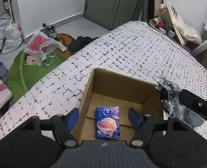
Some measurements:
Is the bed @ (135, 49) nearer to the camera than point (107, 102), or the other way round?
Point (107, 102)

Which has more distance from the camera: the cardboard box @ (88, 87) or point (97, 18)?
Point (97, 18)

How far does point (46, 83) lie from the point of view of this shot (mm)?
279mm

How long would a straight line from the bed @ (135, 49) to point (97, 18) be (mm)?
1210mm

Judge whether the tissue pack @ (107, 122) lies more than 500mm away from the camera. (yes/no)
No

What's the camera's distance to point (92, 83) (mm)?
239mm

